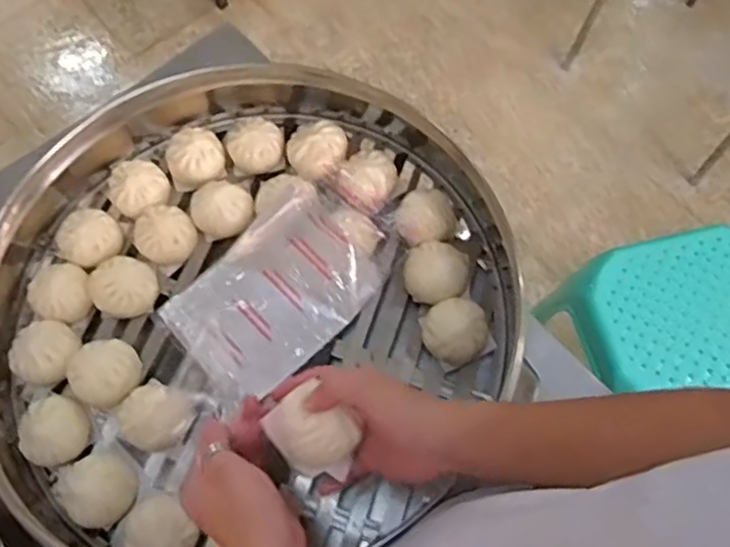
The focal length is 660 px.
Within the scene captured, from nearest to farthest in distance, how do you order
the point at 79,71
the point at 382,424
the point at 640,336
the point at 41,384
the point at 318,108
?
the point at 382,424 < the point at 41,384 < the point at 318,108 < the point at 640,336 < the point at 79,71

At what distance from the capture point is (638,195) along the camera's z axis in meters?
1.862

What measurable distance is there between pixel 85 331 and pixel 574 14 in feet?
6.361

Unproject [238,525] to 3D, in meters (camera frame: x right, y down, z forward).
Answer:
(-0.092, 0.183, 0.478)

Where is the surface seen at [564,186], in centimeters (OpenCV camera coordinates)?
(56.9, -24.8, 188.2)

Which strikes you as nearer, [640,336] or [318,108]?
[318,108]

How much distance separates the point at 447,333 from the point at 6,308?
506mm

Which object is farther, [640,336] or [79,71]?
[79,71]

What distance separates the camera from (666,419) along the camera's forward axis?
0.446 meters

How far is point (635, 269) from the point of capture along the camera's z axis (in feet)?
3.466

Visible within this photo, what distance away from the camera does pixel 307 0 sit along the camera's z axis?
2207 mm

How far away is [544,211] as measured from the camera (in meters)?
1.845

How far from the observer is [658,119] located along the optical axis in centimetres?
196.2

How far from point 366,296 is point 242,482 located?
0.284 meters

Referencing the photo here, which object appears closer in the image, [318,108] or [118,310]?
[118,310]

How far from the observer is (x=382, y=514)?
0.659 meters

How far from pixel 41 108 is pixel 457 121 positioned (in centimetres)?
130.8

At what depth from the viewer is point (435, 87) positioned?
80.39 inches

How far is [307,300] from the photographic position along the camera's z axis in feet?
2.391

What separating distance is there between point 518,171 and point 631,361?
1.016 metres

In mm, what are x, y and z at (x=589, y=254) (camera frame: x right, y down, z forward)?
(601, -50, 1767)

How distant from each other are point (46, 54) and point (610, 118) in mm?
1802

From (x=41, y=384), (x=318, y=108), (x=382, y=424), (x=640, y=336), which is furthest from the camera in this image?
(x=640, y=336)
